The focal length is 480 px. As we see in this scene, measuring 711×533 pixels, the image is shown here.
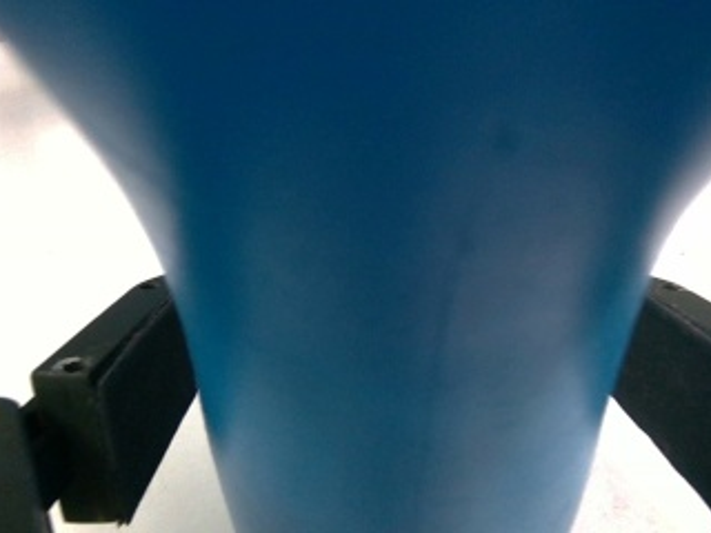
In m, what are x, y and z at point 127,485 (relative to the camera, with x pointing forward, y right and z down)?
(0.068, -0.032, 0.031)

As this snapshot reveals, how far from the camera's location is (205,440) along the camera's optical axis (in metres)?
0.150

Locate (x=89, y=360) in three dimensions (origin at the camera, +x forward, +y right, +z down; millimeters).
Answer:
(63, -35, 12)

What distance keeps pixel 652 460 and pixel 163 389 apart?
13.7cm

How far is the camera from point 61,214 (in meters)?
0.238

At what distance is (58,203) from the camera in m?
0.246

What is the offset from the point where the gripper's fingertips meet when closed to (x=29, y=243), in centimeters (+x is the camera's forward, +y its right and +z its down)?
(11.1, -16.0, -1.7)

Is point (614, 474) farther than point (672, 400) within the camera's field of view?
Yes

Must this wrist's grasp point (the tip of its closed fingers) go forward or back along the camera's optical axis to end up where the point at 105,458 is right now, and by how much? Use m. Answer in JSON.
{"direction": "back", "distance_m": 0.049}

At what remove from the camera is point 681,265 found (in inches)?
7.78

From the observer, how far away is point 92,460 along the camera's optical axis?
0.209 ft

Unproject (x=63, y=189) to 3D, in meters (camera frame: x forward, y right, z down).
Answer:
(0.255, -0.155, -0.041)

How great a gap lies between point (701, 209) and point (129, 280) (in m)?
0.259

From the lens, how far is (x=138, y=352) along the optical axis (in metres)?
0.070

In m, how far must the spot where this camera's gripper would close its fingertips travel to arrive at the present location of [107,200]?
0.194

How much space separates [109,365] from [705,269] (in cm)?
21.9

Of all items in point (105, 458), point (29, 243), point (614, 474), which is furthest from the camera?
point (29, 243)

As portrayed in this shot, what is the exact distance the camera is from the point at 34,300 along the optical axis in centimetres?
19.5

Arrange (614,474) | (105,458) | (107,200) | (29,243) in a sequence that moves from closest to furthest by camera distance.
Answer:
1. (105,458)
2. (614,474)
3. (29,243)
4. (107,200)

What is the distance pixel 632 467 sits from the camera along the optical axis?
0.138m

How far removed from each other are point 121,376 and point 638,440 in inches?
5.73

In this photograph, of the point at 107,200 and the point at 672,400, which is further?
the point at 107,200

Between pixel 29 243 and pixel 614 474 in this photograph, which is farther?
pixel 29 243

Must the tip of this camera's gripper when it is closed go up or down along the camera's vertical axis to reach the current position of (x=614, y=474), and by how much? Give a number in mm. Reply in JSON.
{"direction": "down", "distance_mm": 53}

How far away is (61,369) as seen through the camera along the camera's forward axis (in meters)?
0.062

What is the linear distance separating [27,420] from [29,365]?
137mm
